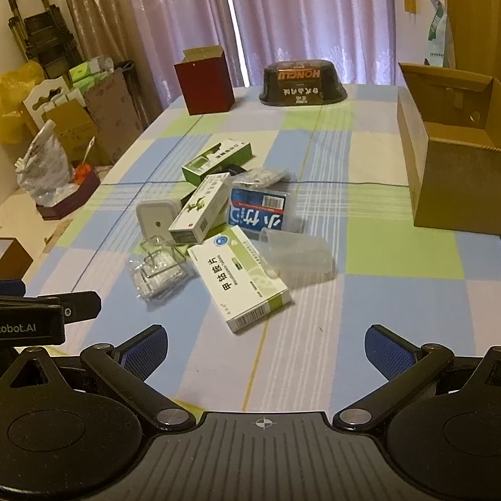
Euclidean distance the dark red box near (x=203, y=74) to the green box near (x=230, y=151): 11 inches
